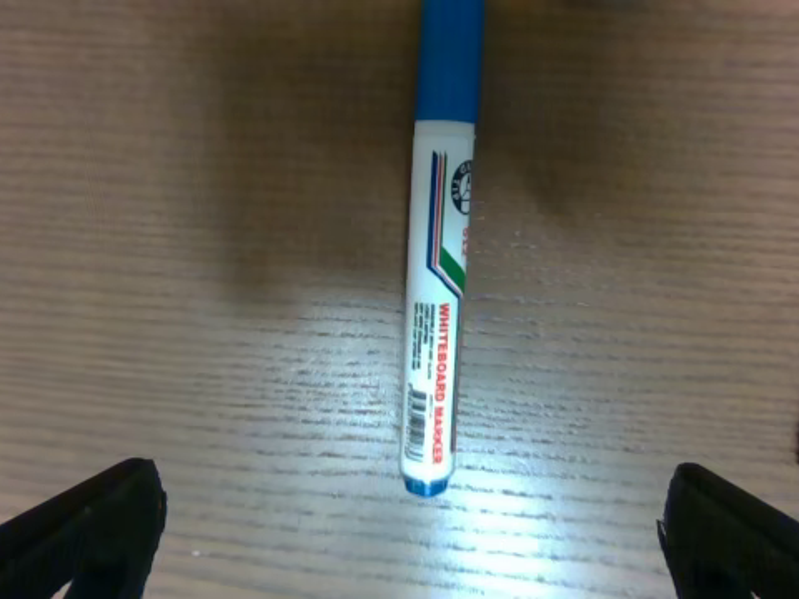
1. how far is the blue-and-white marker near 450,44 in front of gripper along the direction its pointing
6.6 cm
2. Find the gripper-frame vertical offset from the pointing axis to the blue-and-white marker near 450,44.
7.1 cm up
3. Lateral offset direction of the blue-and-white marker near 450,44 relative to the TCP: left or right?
Right
